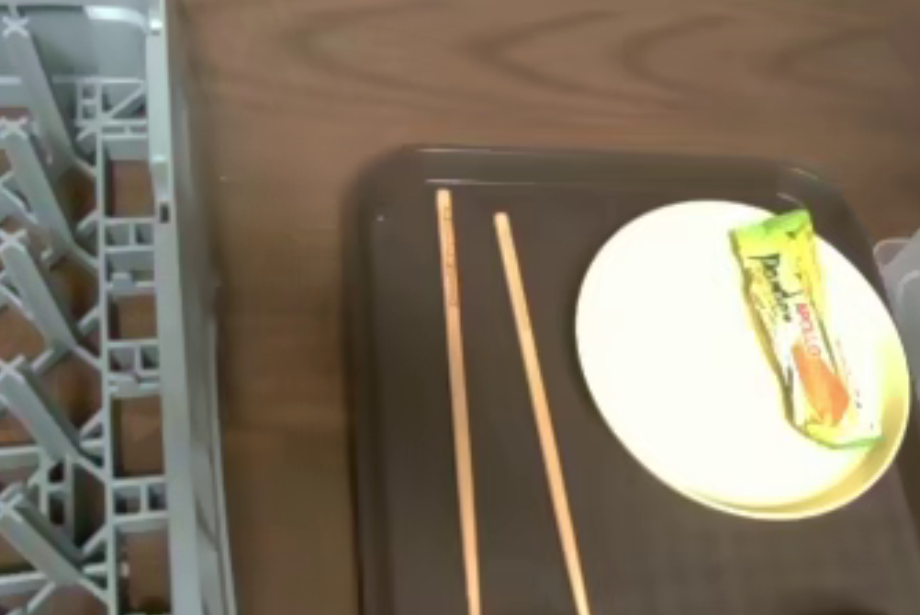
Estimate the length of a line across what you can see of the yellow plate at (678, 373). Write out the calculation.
Real size ≈ 18.6 cm
Edge pixels: (617, 234), (870, 487)
Size in pixels = √((870 − 617)² + (487 − 234)²) = 358 px
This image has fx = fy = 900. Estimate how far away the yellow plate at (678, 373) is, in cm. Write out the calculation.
Distance = focal length × real size ÷ size in pixels = 900 × 18.6 ÷ 358 = 46.8 cm
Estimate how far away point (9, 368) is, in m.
0.311
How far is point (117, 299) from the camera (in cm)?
41.8
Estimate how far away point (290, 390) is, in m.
0.428
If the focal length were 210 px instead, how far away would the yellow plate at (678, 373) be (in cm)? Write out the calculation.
Distance = focal length × real size ÷ size in pixels = 210 × 18.6 ÷ 358 = 10.9 cm
